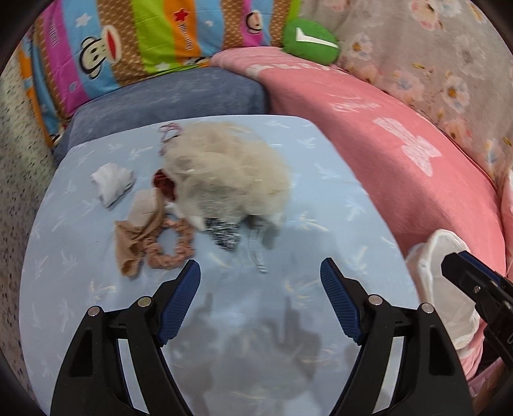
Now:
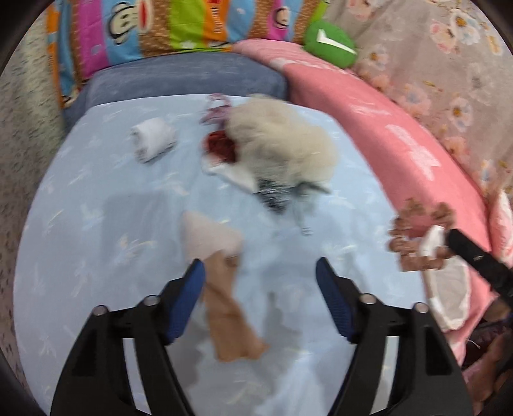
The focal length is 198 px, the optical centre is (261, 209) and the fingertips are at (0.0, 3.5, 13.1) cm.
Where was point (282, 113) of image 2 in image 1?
[227, 136]
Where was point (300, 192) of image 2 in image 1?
[253, 223]
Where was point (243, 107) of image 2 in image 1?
[180, 139]
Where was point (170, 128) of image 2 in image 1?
[124, 170]
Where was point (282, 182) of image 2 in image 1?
[227, 218]
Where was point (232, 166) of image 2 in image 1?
[178, 205]
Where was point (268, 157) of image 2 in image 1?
[212, 190]
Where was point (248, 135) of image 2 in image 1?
[183, 172]
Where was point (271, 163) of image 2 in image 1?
[216, 197]
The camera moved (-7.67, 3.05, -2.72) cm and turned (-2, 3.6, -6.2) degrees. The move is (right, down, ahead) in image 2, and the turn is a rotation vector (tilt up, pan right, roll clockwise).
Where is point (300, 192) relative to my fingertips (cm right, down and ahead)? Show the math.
Same point in image 1: (253, 223)
Lens distortion: small
Corrected for the turn = (253, 223) rotated by (2, -3.6, 6.2) degrees = (239, 215)
Disparity in x = 239 − 300 = -61 px
Pixels from centre = 239 − 261 = -22 px
Depth = (focal length × move right − pixels from centre × move ahead) ÷ disparity = (198 × (-7.67) − (-22) × (-2.72)) ÷ (-61) = (-1518.66 − 59.84) ÷ (-61) = -1578.5 ÷ (-61) = 25.9 cm
Right of the camera ≈ 5.3 cm
Down from the camera ≈ -2.3 cm
Offset = (right, down, depth) − fingertips = (5.3, -2.3, 25.9) − (0.0, 3.5, 13.1) = (5.3, -5.8, 12.8) cm
Between the fingers? no
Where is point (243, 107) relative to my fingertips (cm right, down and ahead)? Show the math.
Same point in image 1: (180, 139)
Lens distortion: too large to triangulate
Estimated depth ≈ 22.6 cm
Right of the camera ≈ -2.3 cm
Down from the camera ≈ -13.0 cm
Offset = (right, down, depth) − fingertips = (-2.3, -13.0, 22.6) − (0.0, 3.5, 13.1) = (-2.3, -16.5, 9.5) cm
Between the fingers? no
